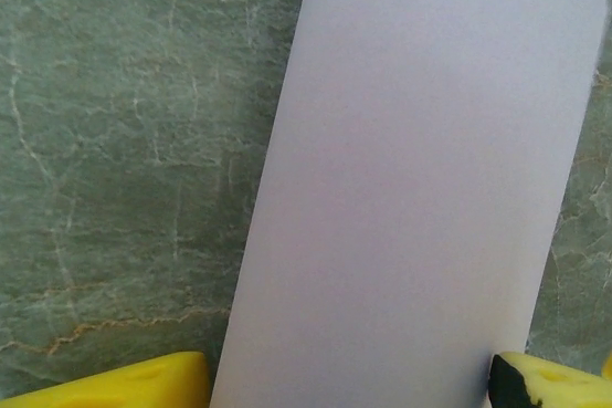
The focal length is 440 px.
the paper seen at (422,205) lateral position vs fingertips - right by 1.6 cm
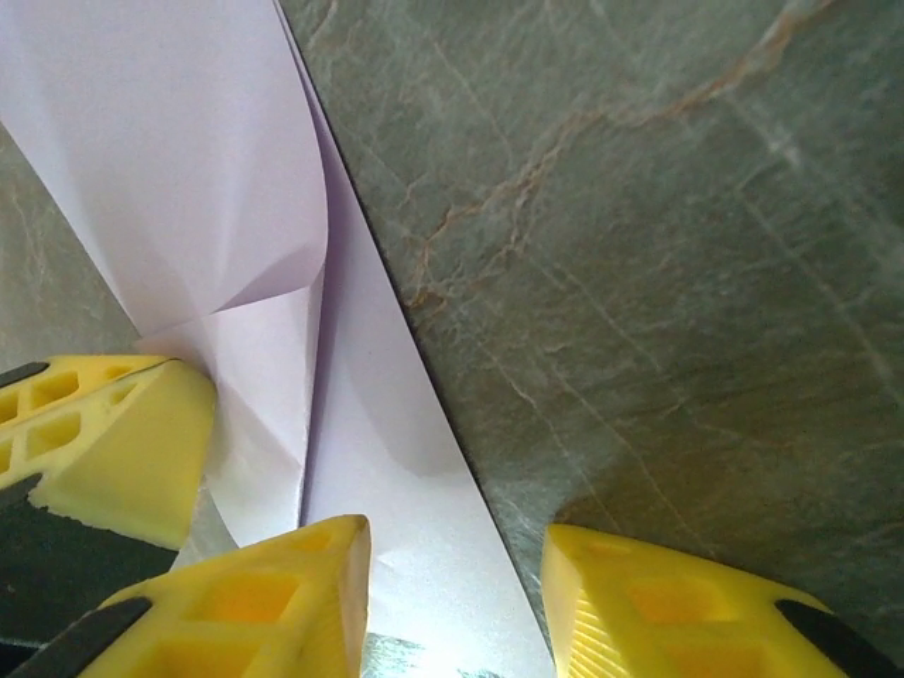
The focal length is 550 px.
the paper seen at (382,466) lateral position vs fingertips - left by 1.5 cm
